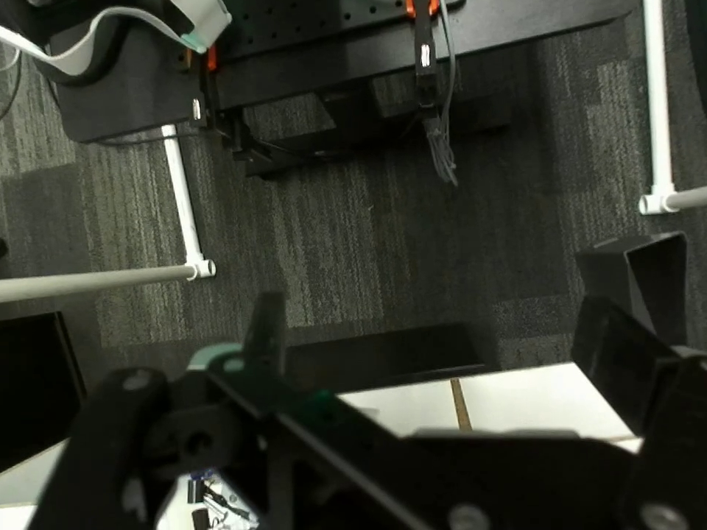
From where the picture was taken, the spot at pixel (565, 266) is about 122.8 cm away.
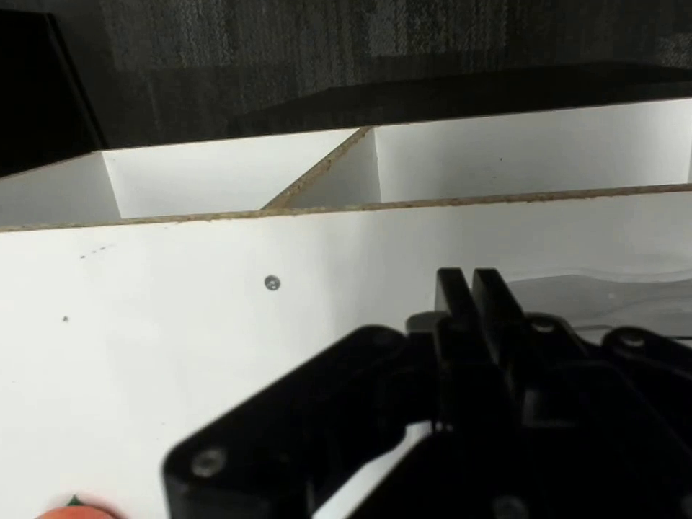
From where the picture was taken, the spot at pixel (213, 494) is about 7.9 cm away.
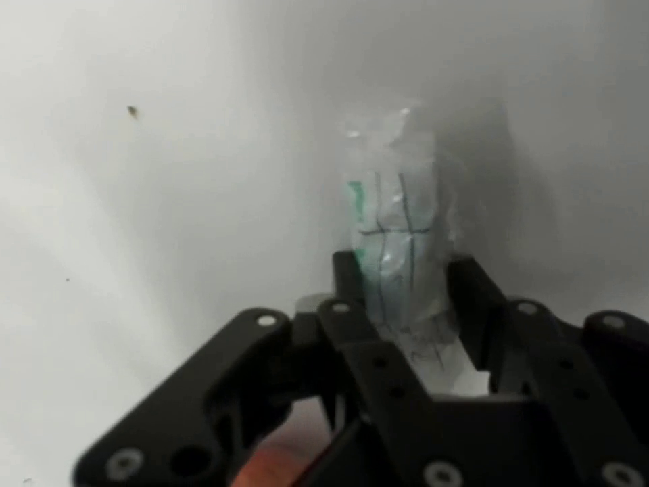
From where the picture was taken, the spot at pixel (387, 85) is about 14.0 cm away.
